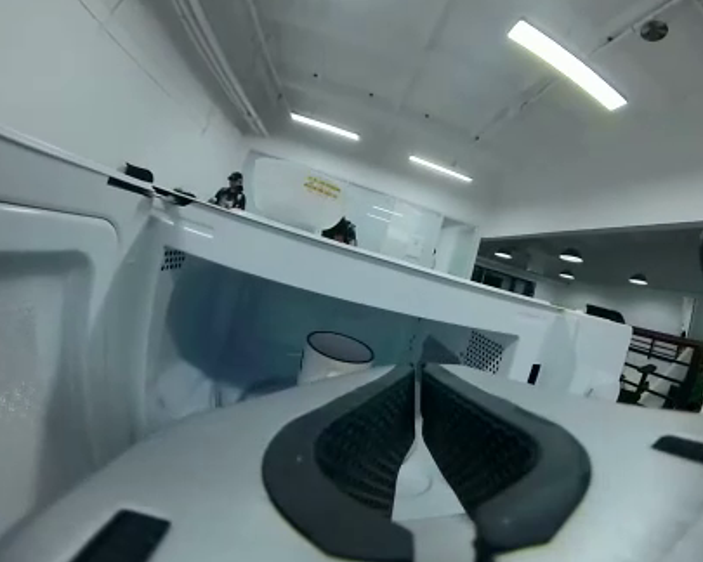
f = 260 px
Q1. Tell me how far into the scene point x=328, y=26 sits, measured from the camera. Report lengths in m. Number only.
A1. 2.63

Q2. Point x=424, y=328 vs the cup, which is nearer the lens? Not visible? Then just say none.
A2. cup

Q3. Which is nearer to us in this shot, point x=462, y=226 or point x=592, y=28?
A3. point x=592, y=28

